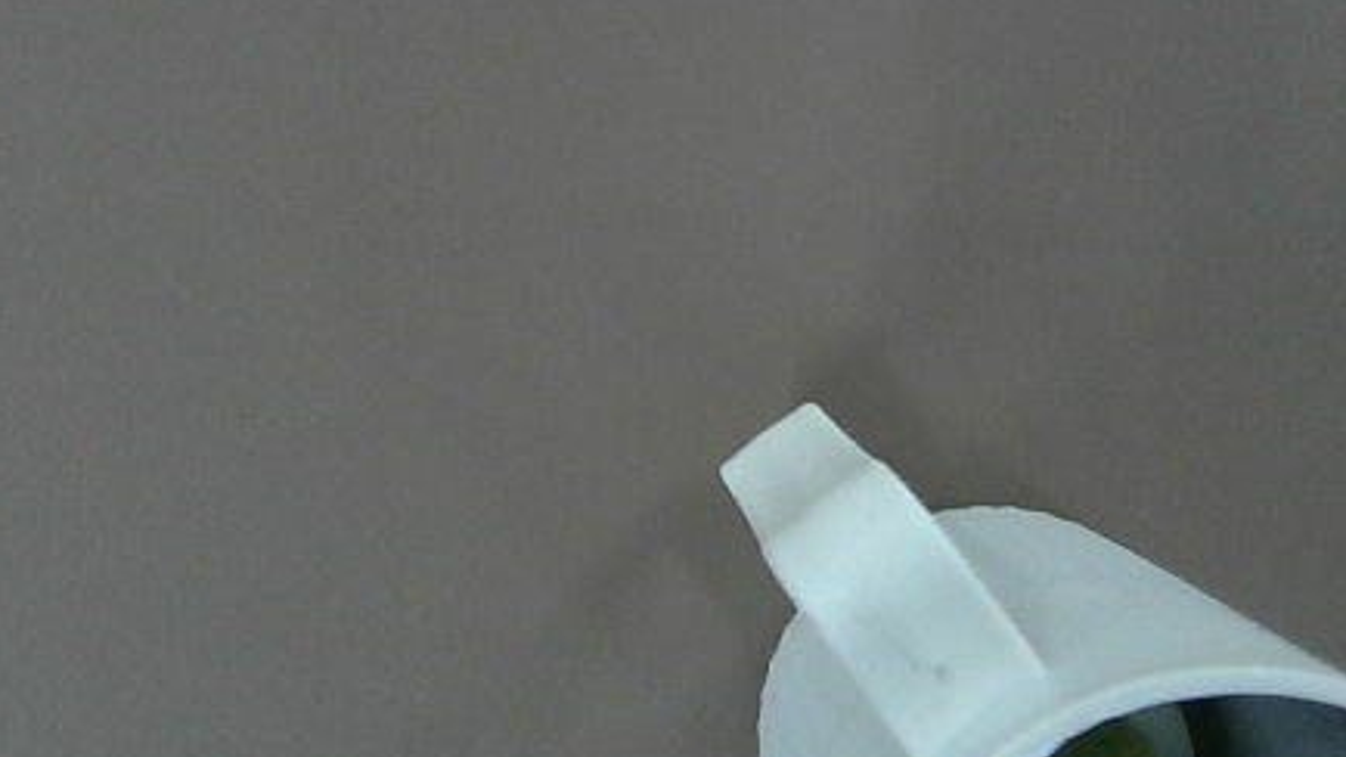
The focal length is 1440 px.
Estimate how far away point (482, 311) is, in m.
0.240
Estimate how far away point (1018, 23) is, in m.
0.244
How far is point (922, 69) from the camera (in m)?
0.243
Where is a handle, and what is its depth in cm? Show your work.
Location: (900, 612)
Edges: (813, 621), (937, 528)
Size in the image = √((937 − 813)² + (621 − 528)²) = 155 px
Physical size ≈ 1.9 cm
Distance from the camera = focal length × physical size ÷ size in the image = 1440 × 1.9 ÷ 155 = 17.7 cm
